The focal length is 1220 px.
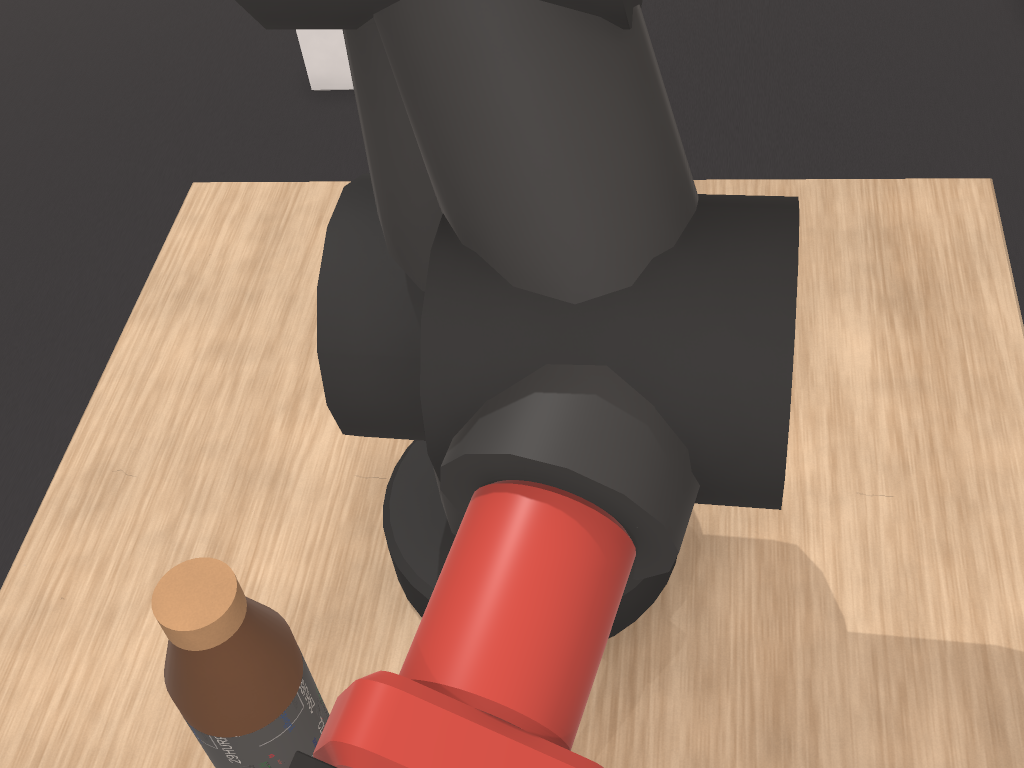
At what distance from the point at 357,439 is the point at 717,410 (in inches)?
12.51

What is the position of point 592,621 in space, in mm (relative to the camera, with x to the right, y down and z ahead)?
(24, 71, 366)

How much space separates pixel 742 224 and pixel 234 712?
247 mm

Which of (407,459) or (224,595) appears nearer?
(224,595)

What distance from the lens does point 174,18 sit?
2187mm

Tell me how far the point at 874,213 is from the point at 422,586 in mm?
373

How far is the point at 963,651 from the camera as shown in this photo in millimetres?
536

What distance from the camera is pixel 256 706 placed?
1.447 ft

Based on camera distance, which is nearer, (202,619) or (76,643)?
(202,619)

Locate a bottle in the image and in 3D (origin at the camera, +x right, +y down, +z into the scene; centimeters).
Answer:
[235, 669], at (-9.8, 10.1, 43.3)

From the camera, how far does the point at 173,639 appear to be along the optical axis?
0.421 metres

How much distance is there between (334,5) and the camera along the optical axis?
36.5cm

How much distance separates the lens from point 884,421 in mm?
627

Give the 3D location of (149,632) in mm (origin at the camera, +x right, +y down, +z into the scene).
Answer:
(-174, 119, 588)

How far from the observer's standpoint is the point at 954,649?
537 millimetres

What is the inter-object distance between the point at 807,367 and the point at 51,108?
5.621 ft

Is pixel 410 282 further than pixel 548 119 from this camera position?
Yes

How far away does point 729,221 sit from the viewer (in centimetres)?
39.1
